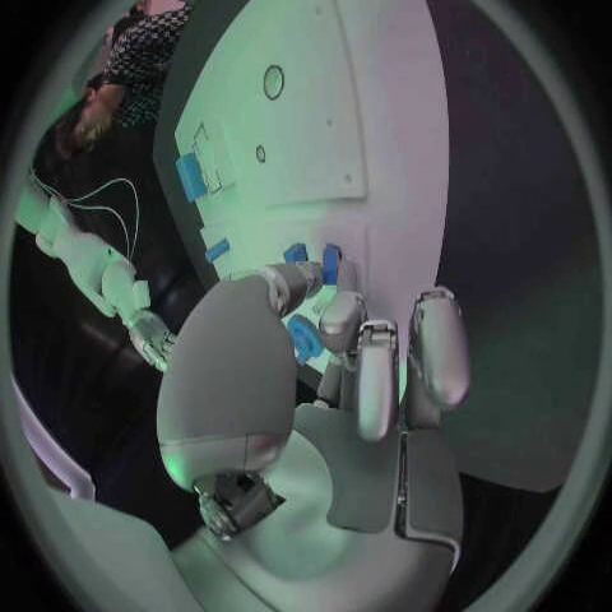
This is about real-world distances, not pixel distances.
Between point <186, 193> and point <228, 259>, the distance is 11 cm.
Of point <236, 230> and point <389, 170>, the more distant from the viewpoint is point <236, 230>.
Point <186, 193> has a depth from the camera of 21 cm.
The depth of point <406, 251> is 10 cm.
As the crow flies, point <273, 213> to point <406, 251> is 13 cm.
